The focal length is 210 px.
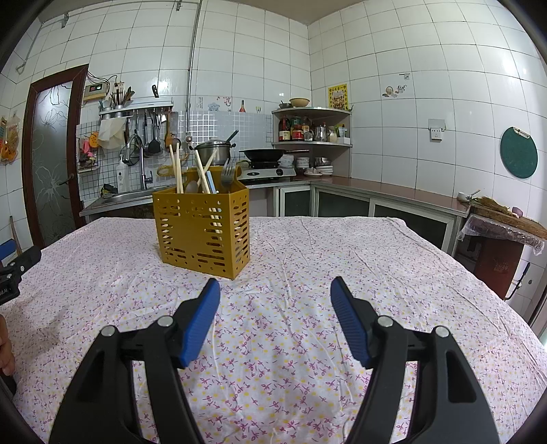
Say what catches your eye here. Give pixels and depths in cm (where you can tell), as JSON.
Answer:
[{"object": "side counter", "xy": [393, 194], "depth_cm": 101.0}, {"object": "spoon", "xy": [191, 187]}, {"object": "green round board", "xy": [518, 152]}]

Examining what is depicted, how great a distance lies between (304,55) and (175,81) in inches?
59.58

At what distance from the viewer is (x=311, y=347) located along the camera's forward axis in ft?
0.609

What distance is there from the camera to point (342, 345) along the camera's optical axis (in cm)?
18.3

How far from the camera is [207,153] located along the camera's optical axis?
49.40 inches

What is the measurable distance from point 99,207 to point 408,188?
6.525 feet

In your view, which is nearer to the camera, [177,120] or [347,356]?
[347,356]

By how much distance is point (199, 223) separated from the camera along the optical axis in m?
0.301

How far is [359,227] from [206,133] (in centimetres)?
150.2

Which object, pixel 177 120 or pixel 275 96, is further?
pixel 275 96

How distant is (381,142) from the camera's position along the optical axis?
1.521 meters

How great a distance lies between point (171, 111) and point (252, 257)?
4.888 ft

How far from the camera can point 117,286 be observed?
0.845ft

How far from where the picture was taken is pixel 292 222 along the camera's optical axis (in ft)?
1.850

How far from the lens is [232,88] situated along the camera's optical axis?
1.556 m

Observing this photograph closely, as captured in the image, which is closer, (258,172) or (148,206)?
(148,206)

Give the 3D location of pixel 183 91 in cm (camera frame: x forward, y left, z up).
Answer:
(133.8, 72.8, 107.8)

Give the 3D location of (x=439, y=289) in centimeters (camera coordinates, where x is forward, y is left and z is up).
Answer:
(24.2, -25.8, -10.2)
